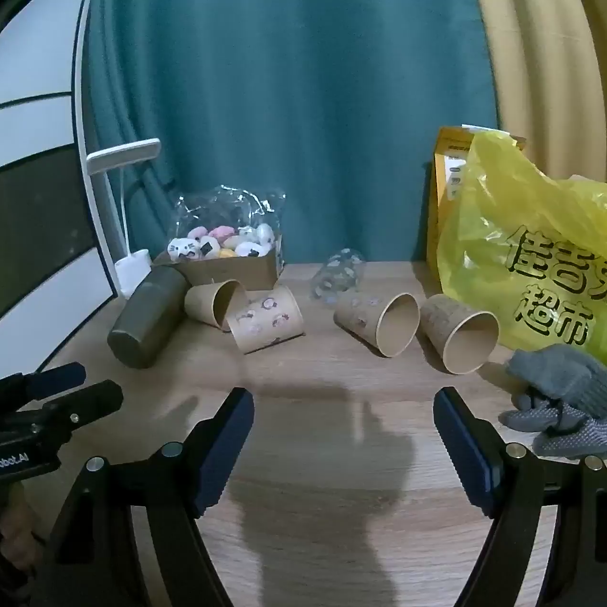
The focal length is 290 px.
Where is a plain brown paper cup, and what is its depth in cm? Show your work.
Position in the image: (269, 321)
Opposite edges: (232, 333), (298, 307)
Span in the image = sqrt((298 - 232)^2 + (333 - 307)^2) = 71 px
True span: about 8.3 cm
Distance = focal length * true span / span in the image = 290 * 8.3 / 71 = 33.9 cm
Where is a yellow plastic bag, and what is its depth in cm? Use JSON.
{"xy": [566, 260], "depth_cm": 26.7}
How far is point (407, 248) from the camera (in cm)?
54.2
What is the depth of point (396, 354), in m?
0.330
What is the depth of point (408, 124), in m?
0.405
